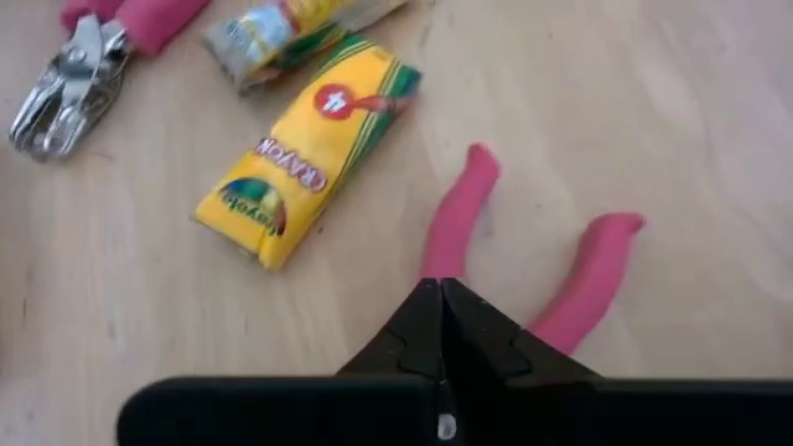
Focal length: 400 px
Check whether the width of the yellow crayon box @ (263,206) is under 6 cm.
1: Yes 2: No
1
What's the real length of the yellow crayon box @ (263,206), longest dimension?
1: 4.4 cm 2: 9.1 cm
2
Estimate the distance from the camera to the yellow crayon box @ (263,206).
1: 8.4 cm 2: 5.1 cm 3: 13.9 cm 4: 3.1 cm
3
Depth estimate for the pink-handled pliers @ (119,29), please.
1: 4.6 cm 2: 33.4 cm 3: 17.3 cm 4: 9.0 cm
3
